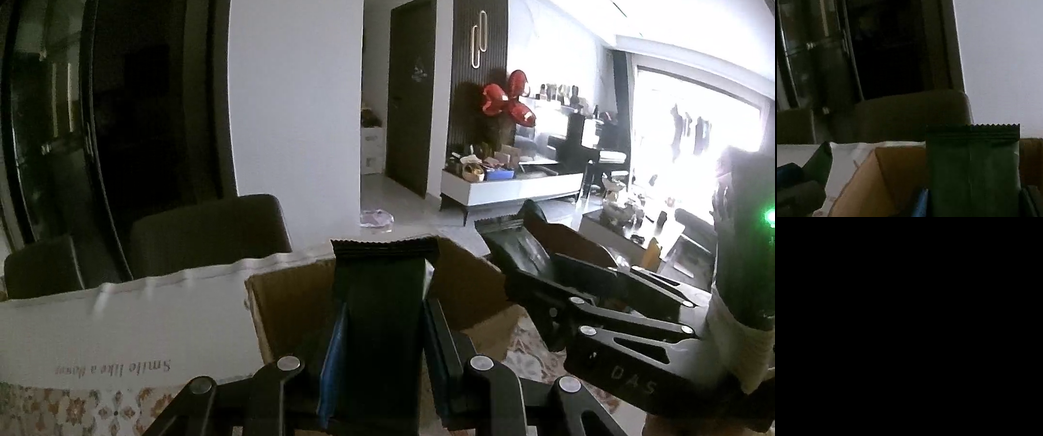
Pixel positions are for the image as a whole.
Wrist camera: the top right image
1. the camera and the spot at (797, 213) less than 20 cm apart? Return a boolean.
true
2. What is the depth value of the spot at (799, 97)?
approximately 199.8 cm
3. At what distance from the camera does the spot at (896, 172) appear?
approximately 35.1 cm
4. what is distance of the spot at (1013, 0) to the camera
approximately 112.4 cm
5. which is nearer, the spot at (984, 159) or the spot at (971, 41)
the spot at (984, 159)
6. What distance separates the spot at (1021, 96) from the camera?
approximately 129.0 cm
